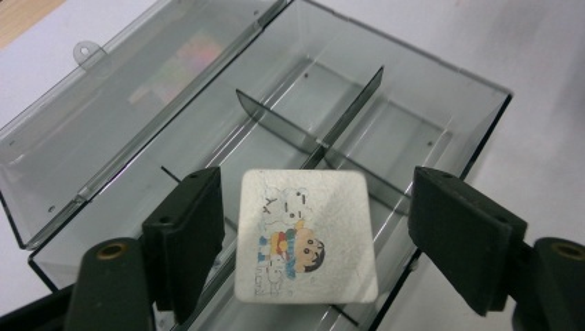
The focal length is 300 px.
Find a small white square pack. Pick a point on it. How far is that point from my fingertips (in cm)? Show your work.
Where the fingertips would meet: pixel (318, 185), depth: about 11.4 cm
Small white square pack: pixel (305, 262), depth: about 11.9 cm
Ahead = object depth - fingertip depth = 11.9 - 11.4 = 0.5 cm
Right of the fingertips: about -0.4 cm
Down from the fingertips: about 3.1 cm
Straight-line distance = sqrt(ahead^2 + right^2 + down^2) = sqrt(0.5^2 + (-0.4)^2 + 3.1^2) = 3.2 cm
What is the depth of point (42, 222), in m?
0.176
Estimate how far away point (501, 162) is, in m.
0.173
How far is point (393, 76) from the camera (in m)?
0.203
